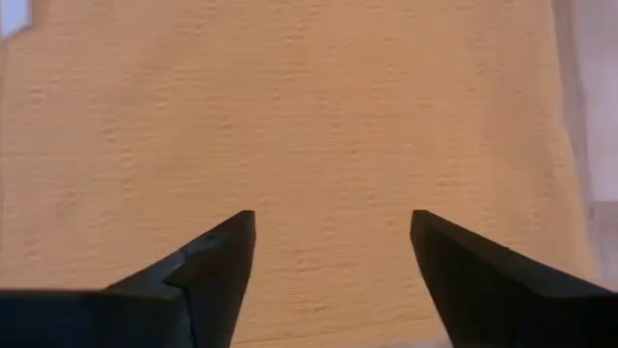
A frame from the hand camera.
Question: Need depth of the point at x=469, y=255 from the camera. (in centimetres) Digits only.
Answer: 7.6

Question: Need depth of the cloth at x=309, y=115 from the camera. (in centimetres) Digits only.
Answer: 21.0

Question: Need depth of the point at x=173, y=23 from the camera. (in centimetres) Digits only.
Answer: 20.3

Question: Need depth of the point at x=51, y=240 from the camera. (in centimetres) Digits only.
Answer: 17.9

Question: Need depth of the point at x=471, y=14 from the camera. (in centimetres) Digits only.
Answer: 23.6

Question: Need depth of the point at x=185, y=132 from the camera. (in centimetres) Digits only.
Answer: 19.6

Question: How far does the point at x=174, y=31 lie from the point of view of this shot in centimetres? Digits only.
Answer: 20.2

